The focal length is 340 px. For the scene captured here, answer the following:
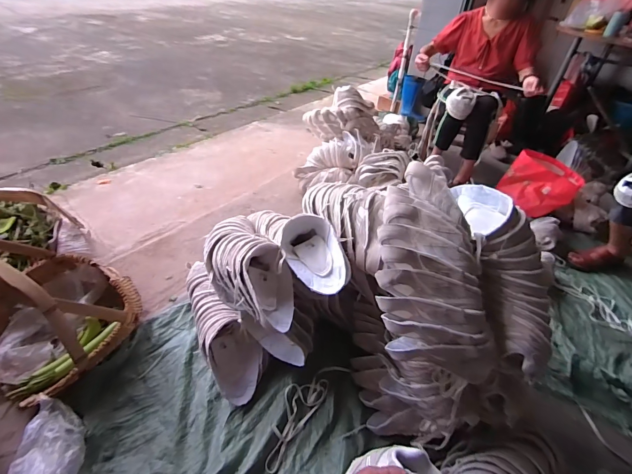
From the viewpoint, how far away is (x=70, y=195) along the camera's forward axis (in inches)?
69.95

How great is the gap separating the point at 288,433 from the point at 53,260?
86.9 centimetres

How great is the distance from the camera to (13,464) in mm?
732

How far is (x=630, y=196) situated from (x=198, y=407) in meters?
1.658

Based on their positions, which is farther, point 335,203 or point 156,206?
point 156,206

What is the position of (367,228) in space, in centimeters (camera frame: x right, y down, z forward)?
(13.4, -2.1, 89.5)

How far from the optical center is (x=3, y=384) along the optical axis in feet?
3.005

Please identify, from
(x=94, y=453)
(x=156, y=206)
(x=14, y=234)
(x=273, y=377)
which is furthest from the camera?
(x=156, y=206)

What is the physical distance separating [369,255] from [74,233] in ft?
3.400

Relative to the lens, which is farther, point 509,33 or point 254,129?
point 254,129

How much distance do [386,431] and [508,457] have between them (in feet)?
0.905

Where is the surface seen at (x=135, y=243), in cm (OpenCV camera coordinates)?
(-78.9, 3.0, 150.5)

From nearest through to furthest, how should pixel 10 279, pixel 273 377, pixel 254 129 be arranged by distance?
pixel 10 279, pixel 273 377, pixel 254 129

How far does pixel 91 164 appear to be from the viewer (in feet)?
7.068

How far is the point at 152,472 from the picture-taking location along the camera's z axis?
0.811m

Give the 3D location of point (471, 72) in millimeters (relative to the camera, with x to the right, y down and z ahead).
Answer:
(956, -1014, 2116)

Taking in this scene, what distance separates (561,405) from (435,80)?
2.052 m

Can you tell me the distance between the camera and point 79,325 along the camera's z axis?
102.9cm

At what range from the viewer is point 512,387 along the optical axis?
2.619ft

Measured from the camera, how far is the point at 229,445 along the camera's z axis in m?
0.864

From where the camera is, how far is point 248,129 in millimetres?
2697

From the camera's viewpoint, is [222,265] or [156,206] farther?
[156,206]

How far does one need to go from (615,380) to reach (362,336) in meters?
0.859
